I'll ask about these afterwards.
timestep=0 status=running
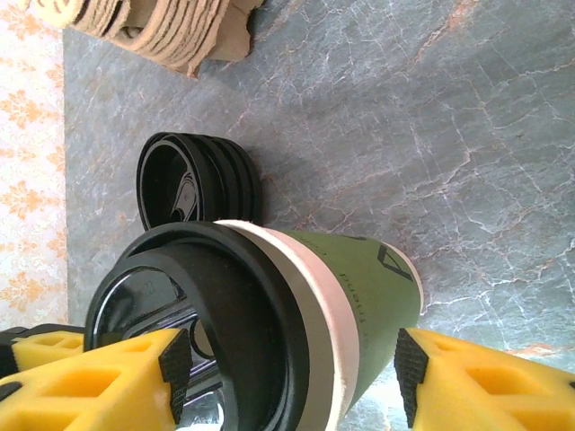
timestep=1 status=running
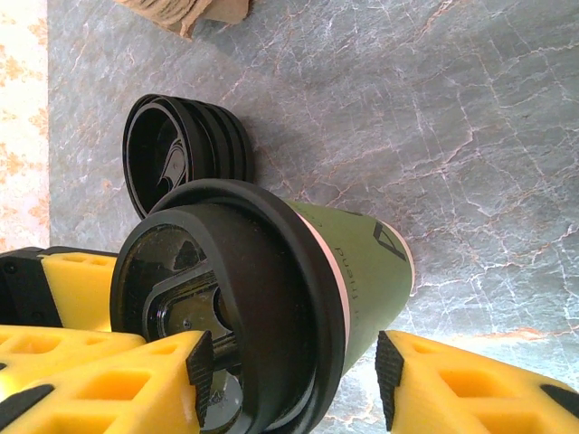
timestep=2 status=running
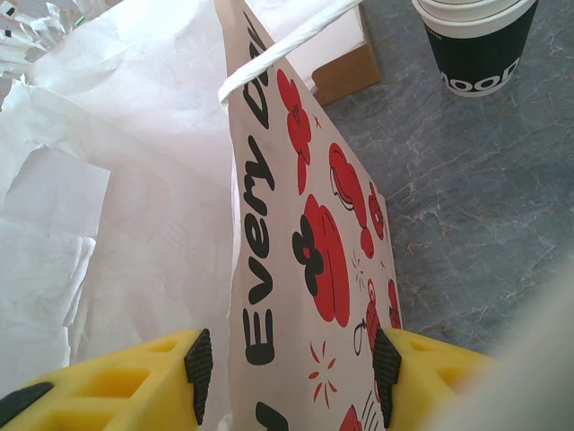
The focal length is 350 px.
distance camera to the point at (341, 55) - 34.4 cm
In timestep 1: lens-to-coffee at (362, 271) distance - 11.9 cm
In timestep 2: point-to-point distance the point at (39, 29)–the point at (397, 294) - 38.3 cm
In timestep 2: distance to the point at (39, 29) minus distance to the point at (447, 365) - 22.9 cm
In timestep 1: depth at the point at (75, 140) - 43.8 cm
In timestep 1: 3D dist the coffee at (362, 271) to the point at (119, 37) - 38.4 cm
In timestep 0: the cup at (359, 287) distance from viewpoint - 12.3 cm
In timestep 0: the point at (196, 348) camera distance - 10.6 cm
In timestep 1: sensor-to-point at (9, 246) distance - 52.7 cm
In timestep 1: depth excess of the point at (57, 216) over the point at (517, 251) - 31.8 cm
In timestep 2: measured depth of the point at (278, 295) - 10.0 cm
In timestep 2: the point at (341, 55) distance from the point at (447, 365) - 33.2 cm
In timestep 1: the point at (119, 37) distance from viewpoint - 36.9 cm
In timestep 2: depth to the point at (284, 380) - 9.5 cm
